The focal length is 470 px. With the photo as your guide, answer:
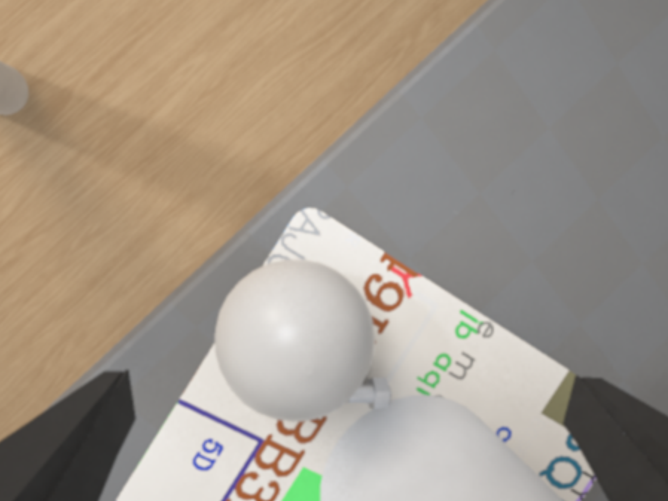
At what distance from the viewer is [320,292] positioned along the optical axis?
0.488ft

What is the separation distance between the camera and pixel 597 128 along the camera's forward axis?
214 millimetres

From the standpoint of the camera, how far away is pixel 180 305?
18.6 cm

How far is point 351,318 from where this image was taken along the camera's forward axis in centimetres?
15.0

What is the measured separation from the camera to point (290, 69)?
934mm

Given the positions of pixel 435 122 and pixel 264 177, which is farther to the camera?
pixel 264 177

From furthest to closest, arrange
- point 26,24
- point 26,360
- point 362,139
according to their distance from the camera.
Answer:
point 26,360, point 26,24, point 362,139

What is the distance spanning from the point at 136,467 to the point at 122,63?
0.864 m

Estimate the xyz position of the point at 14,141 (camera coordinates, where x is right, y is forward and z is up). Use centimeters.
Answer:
(-59.2, 84.8, 20.1)

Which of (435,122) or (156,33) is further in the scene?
(156,33)

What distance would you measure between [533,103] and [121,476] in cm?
23.5

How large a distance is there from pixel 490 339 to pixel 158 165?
0.833 metres

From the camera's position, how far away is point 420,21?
0.975m

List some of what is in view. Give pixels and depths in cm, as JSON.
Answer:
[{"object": "ball", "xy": [295, 339], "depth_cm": 14.0}, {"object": "bolt", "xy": [374, 393], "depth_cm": 19.9}]

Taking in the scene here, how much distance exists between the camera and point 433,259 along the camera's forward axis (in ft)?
0.679

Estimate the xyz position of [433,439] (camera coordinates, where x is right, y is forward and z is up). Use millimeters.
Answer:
(38, 181, -72)

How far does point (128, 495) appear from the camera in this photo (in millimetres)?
194

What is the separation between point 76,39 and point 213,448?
0.903 metres
